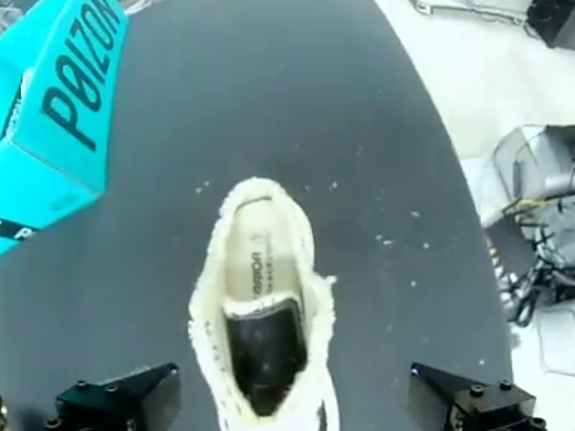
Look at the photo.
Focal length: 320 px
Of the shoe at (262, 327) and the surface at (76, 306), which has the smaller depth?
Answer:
the shoe at (262, 327)
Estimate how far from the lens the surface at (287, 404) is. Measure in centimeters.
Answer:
Somewhere near 17.0 centimeters.
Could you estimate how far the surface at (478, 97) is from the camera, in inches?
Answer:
45.2 inches from the camera.
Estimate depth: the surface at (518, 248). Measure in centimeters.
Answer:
The surface at (518, 248) sits about 82.8 centimeters away.
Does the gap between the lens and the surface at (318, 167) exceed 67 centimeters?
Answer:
no
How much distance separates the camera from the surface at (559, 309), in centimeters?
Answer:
Close to 64.5 centimeters.
